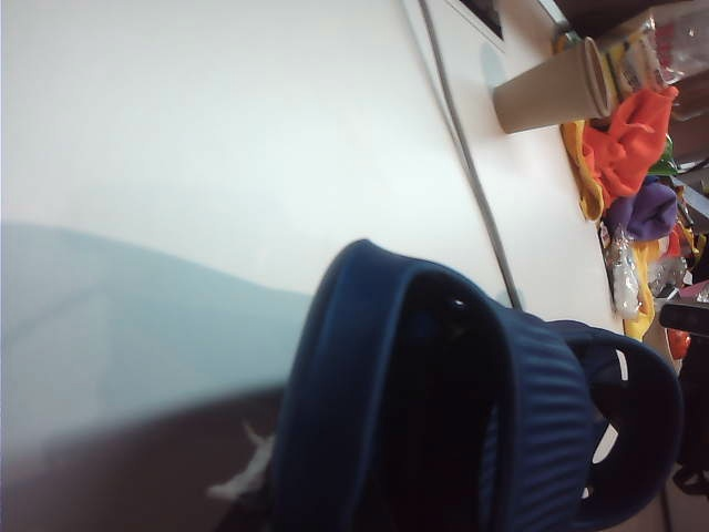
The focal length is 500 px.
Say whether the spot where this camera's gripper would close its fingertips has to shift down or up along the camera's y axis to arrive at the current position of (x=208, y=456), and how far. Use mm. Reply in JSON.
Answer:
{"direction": "down", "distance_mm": 37}

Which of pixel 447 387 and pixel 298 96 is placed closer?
pixel 447 387

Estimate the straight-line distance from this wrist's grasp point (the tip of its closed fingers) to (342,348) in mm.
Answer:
23

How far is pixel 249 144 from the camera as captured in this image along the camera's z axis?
9.59 inches

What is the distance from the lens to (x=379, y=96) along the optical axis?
1.145 feet

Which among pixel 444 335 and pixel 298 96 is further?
pixel 298 96

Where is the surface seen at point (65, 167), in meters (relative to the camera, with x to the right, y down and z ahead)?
(-0.102, -0.034, 0.173)

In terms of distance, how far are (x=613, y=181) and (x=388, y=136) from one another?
0.615 meters

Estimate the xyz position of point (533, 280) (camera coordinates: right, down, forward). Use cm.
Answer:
(18.4, 1.5, 54.6)

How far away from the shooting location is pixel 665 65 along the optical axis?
30.22 inches

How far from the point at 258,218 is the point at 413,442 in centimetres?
14.6

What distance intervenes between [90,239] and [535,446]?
6.14 inches

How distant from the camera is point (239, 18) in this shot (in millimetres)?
253

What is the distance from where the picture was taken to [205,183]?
219 millimetres

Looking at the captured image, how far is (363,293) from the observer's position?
0.103 metres

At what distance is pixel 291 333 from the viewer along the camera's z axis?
0.811 feet

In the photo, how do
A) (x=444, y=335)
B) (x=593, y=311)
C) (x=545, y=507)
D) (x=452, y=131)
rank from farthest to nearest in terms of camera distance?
1. (x=593, y=311)
2. (x=452, y=131)
3. (x=444, y=335)
4. (x=545, y=507)

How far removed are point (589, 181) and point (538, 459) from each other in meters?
0.748

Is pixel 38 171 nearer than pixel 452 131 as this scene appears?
Yes

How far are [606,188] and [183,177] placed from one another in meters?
0.795

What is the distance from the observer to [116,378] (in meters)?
0.176

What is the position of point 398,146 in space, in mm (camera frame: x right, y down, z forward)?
(25, -86, 360)

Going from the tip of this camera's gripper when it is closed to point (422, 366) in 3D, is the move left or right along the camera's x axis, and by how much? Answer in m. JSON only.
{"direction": "right", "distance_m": 0.024}

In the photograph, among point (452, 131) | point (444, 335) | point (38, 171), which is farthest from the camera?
point (452, 131)

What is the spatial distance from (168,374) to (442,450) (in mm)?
115

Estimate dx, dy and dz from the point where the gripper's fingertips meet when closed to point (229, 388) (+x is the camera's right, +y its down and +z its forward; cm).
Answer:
(-4.7, 1.3, 11.8)

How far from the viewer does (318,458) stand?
0.088 meters
